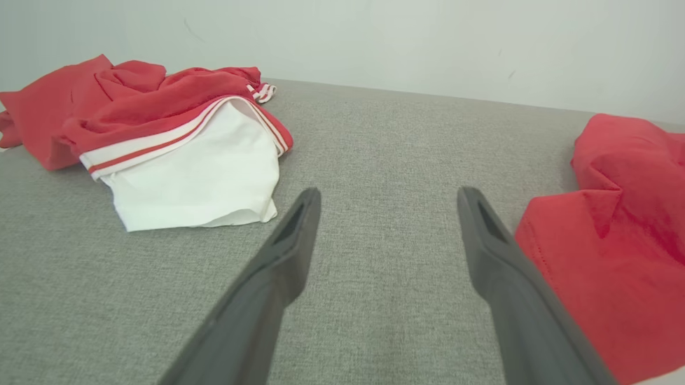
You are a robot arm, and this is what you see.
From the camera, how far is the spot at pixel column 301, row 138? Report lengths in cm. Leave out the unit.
32.6
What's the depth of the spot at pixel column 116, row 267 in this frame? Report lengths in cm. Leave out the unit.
21.8
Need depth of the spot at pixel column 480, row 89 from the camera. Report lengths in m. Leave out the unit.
0.622
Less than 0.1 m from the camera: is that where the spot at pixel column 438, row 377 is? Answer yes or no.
no
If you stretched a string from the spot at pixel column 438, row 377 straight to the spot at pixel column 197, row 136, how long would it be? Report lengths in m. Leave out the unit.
0.233
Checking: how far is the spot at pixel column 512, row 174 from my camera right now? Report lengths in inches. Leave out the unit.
11.2
